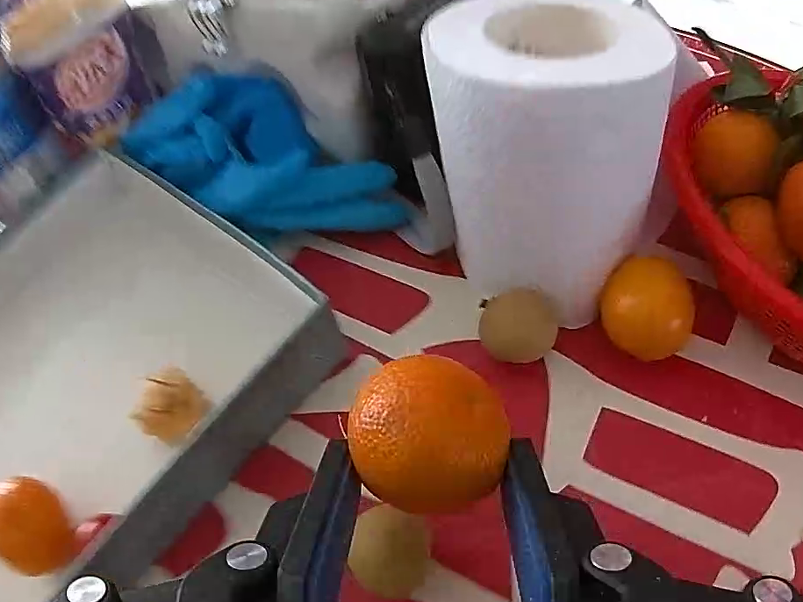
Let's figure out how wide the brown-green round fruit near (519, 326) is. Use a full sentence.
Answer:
A gripper closing on the brown-green round fruit near (519, 326) needs an opening of about 2.6 cm.
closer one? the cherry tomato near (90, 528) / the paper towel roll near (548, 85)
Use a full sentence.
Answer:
Of the cherry tomato near (90, 528) and the paper towel roll near (548, 85), the camera is closer to the paper towel roll.
